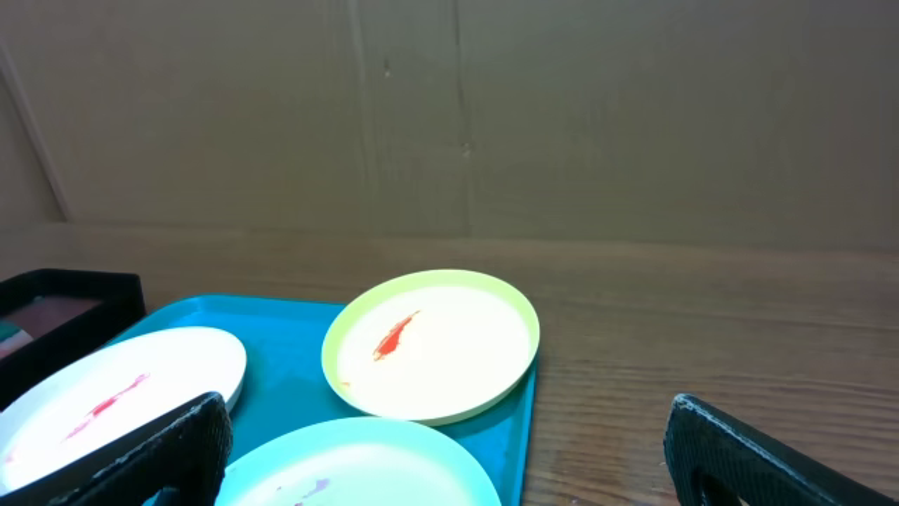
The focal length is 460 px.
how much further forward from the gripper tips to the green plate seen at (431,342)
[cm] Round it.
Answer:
27
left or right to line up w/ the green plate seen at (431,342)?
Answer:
left
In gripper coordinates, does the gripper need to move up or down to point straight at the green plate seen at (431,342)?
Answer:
down
